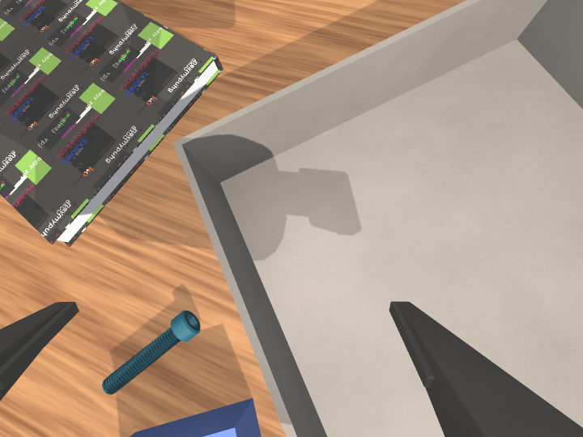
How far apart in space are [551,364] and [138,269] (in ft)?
0.612

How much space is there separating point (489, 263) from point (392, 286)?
0.141 ft

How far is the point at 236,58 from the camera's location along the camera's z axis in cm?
16.2

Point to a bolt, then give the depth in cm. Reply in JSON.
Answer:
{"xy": [153, 351], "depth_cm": 11.6}

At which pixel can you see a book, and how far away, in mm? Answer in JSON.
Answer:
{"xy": [86, 103], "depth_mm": 153}

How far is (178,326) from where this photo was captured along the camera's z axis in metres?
0.115

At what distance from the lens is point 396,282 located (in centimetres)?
11.8

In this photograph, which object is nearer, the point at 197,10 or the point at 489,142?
the point at 489,142

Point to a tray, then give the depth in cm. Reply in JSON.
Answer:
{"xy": [408, 213], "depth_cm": 12.5}

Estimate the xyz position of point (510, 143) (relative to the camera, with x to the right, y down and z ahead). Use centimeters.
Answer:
(10.5, -3.6, 12.7)

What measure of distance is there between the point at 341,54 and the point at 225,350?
0.557 feet

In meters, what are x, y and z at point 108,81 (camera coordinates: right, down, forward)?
(-0.107, -0.080, 0.155)

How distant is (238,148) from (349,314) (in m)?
0.089

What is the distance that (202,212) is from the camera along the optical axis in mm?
94

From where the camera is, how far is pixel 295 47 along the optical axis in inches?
6.26

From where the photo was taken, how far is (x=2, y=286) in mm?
143

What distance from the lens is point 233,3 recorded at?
17.3 cm

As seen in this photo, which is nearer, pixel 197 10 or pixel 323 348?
pixel 323 348

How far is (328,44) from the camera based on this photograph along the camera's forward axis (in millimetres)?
157

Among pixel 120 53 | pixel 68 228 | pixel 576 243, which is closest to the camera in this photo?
pixel 576 243
